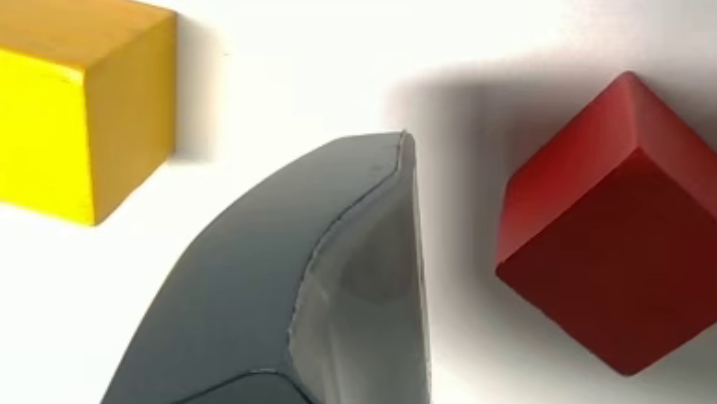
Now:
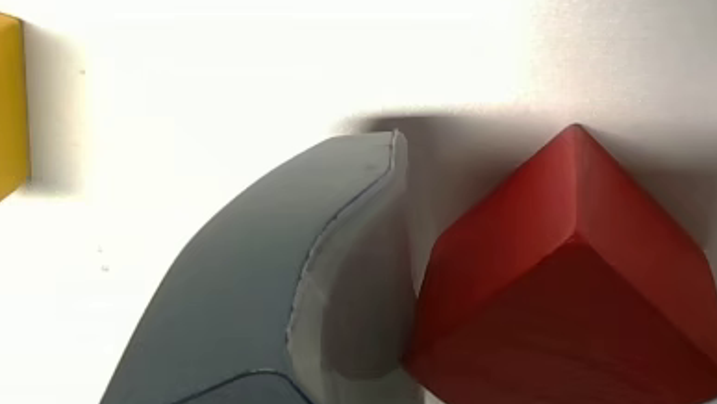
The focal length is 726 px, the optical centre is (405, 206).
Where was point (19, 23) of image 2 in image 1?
[174, 14]
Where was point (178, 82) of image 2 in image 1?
[311, 58]
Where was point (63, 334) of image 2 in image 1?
hidden
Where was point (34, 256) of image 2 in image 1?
[173, 220]
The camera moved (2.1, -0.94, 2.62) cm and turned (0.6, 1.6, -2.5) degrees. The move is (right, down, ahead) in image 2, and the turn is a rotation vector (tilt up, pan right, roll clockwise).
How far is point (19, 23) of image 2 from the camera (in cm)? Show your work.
Match in image 1: (174, 14)
Lens distortion: small
With the camera's turn undone = (174, 14) rotated by (-0.6, -1.6, 2.5) degrees = (161, 10)
Disparity in x = 161 - 19 = 142 px
Pixels from centre = 161 - 405 = -244 px
Depth = (focal length * move right - pixels from centre * move ahead) / disparity = (726 * 2.1 - (-244) * 2.62) / 142 = (1524.6 - (-639.28)) / 142 = 2163.88 / 142 = 15.2 cm
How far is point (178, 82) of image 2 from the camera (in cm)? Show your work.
Match in image 1: (311, 58)
Lens distortion: small
With the camera's turn undone = (311, 58) rotated by (-0.6, -1.6, 2.5) degrees = (297, 61)
Disparity in x = 297 - 178 = 119 px
Pixels from centre = 297 - 405 = -108 px
Depth = (focal length * move right - pixels from centre * move ahead) / disparity = (726 * 2.1 - (-108) * 2.62) / 119 = (1524.6 - (-282.96)) / 119 = 1807.56 / 119 = 15.2 cm
